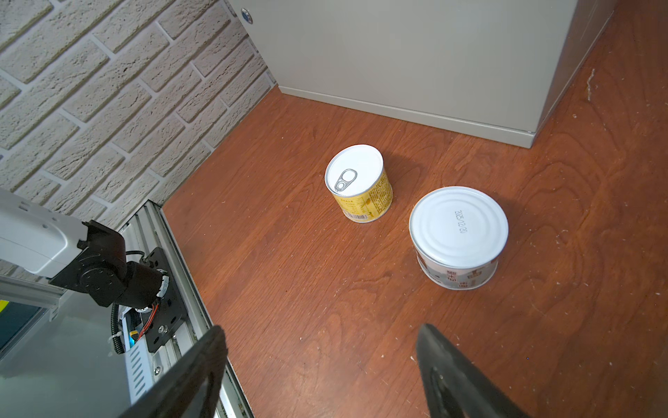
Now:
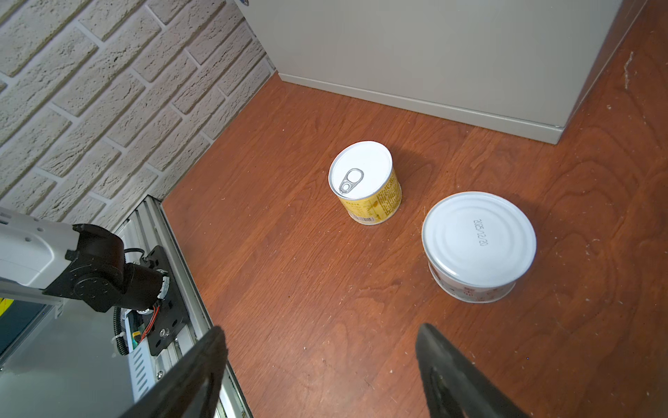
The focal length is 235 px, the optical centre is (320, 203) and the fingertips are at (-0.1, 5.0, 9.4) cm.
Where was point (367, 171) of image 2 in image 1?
[360, 171]
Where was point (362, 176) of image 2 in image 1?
[356, 175]
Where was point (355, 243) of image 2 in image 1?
[349, 239]
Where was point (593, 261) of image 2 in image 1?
[562, 249]
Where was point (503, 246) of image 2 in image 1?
[480, 232]
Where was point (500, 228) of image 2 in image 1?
[478, 217]
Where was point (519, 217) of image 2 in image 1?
[495, 208]
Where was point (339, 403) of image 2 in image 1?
[333, 388]
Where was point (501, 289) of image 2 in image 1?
[480, 273]
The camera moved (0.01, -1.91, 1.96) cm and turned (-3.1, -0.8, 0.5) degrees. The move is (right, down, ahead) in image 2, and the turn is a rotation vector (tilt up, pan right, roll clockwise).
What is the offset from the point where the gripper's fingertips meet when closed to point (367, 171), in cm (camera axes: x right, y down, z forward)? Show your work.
Match in image 1: (360, 171)
Lens distortion: small
Without the rotation = (360, 171) rotated by (3.1, 0.8, -0.5) degrees = (363, 157)
Shift in y = 157 - 171 = -14 px
Pixels from centre = 157 - 203 = -46 px
Depth = (focal length · move down - pixels from centre · move ahead) / shift = (235 · (-1.91) - (-46) · 1.96) / (-14) = (-448.85 - (-90.16)) / (-14) = -358.69 / (-14) = 25.6 cm
Right of the camera ≈ 5.1 cm
Down from the camera ≈ -3.3 cm
From the fingertips = (right, down, depth) - fingertips = (5.1, -3.3, 25.6) - (-0.1, 5.0, 9.4) = (5.2, -8.3, 16.2) cm
Between the fingers? no
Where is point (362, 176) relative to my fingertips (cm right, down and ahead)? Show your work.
Match in image 1: (356, 175)
Lens distortion: small
Without the rotation = (356, 175) rotated by (3.1, 0.8, -0.5) degrees = (359, 162)
Shift in y = 162 - 176 = -14 px
Pixels from centre = 162 - 203 = -41 px
Depth = (focal length · move down - pixels from centre · move ahead) / shift = (235 · (-1.91) - (-41) · 1.96) / (-14) = (-448.85 - (-80.36)) / (-14) = -368.49 / (-14) = 26.3 cm
Right of the camera ≈ 4.8 cm
Down from the camera ≈ -2.9 cm
From the fingertips = (right, down, depth) - fingertips = (4.8, -2.9, 26.3) - (-0.1, 5.0, 9.4) = (4.9, -7.9, 16.9) cm
Between the fingers? no
